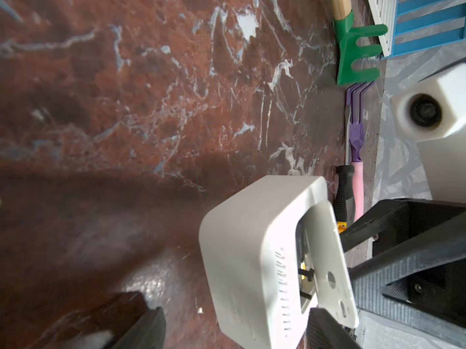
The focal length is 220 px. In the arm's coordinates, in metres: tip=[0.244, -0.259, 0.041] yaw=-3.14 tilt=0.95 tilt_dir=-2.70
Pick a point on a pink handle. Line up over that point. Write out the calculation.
Pink handle: pixel (360, 193)
Spot straight below the gripper: (188, 294)
Offset right in the image ~ 0.318 m
Offset up in the image ~ 0.024 m
Image right, in the arm's axes = (cos(yaw), sin(yaw)) = (cos(-3.14), sin(-3.14)) = (-1.000, -0.002)
Image up, in the arm's axes = (-sin(yaw), cos(yaw)) = (0.002, -1.000)
Move = offset right * image right + offset up * image up = 0.318 * (-1.000, -0.002) + 0.024 * (0.002, -1.000) = (-0.318, -0.025) m
New position = tip + move = (0.244, -0.259) + (-0.318, -0.025) = (-0.074, -0.284) m
Length of the move = sqrt((-0.318)**2 + (-0.025)**2) = 0.319 m
Lined up before moving (within 0.02 m)? 0.319 >= 0.02, so no
